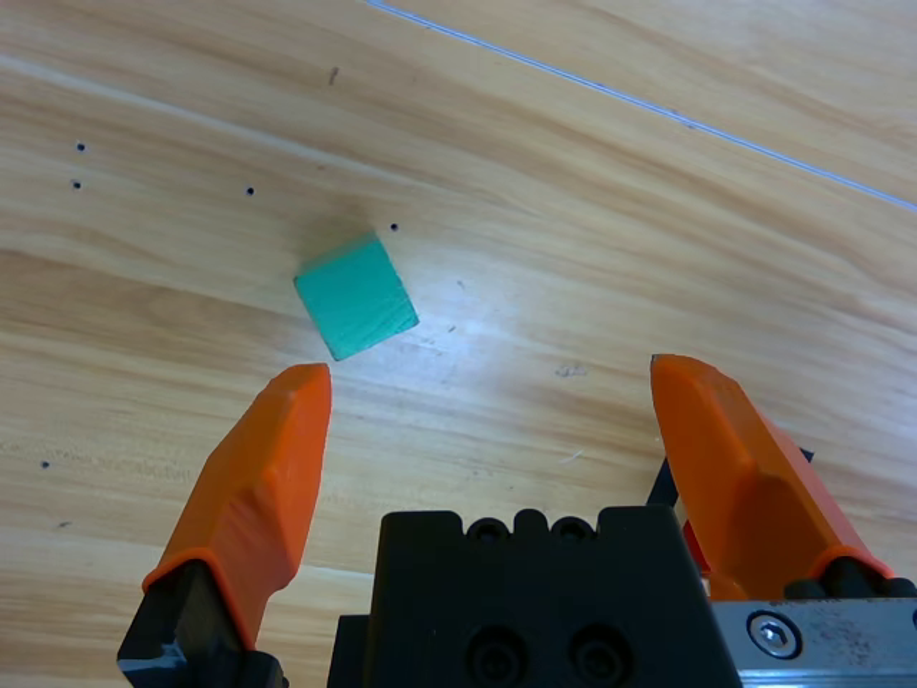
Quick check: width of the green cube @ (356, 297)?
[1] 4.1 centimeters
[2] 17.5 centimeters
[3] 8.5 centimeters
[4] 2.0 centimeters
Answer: [1] 4.1 centimeters
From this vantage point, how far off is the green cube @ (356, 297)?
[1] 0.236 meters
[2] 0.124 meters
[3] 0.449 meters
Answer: [1] 0.236 meters
